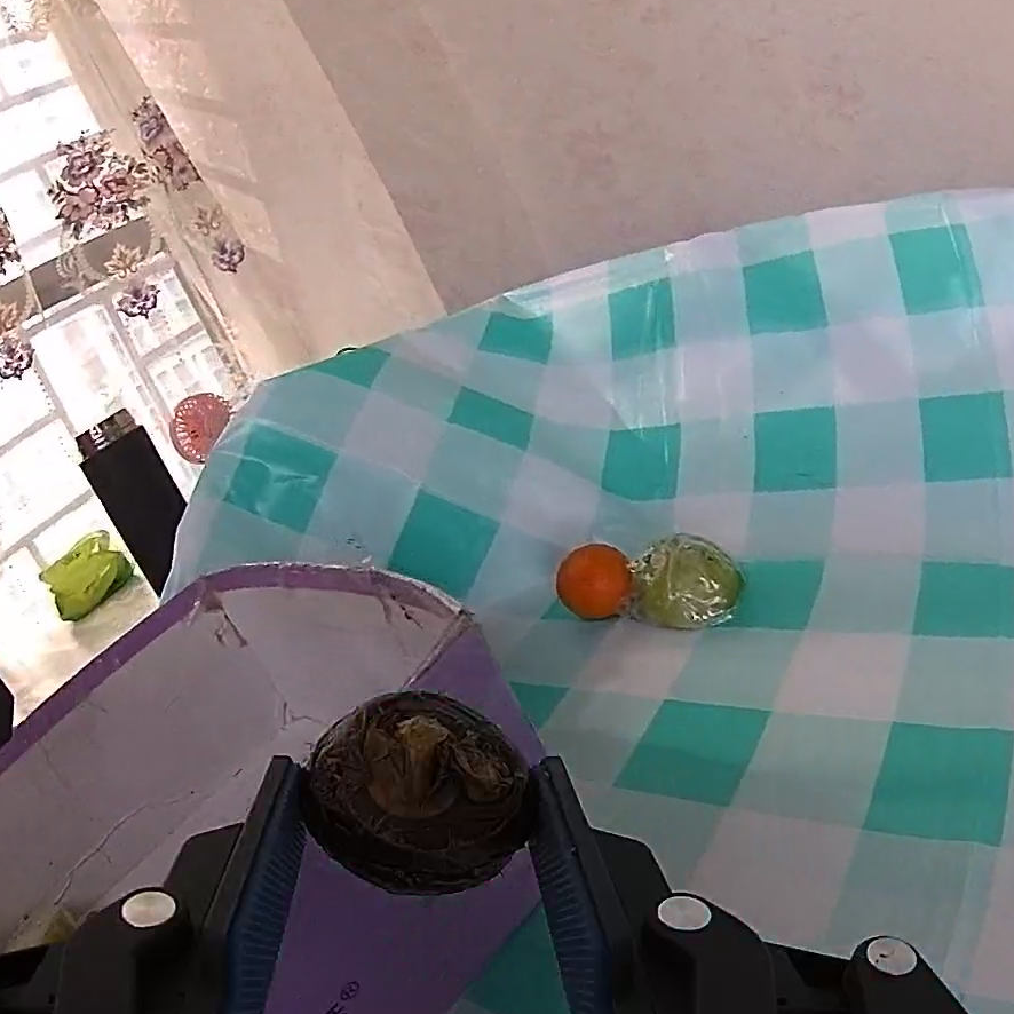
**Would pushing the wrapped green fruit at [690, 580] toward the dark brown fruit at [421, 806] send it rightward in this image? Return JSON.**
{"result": "no"}

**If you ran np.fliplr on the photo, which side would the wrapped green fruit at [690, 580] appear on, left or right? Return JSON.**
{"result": "left"}

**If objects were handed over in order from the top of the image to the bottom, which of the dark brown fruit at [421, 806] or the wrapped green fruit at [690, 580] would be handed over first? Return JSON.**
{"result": "the wrapped green fruit"}

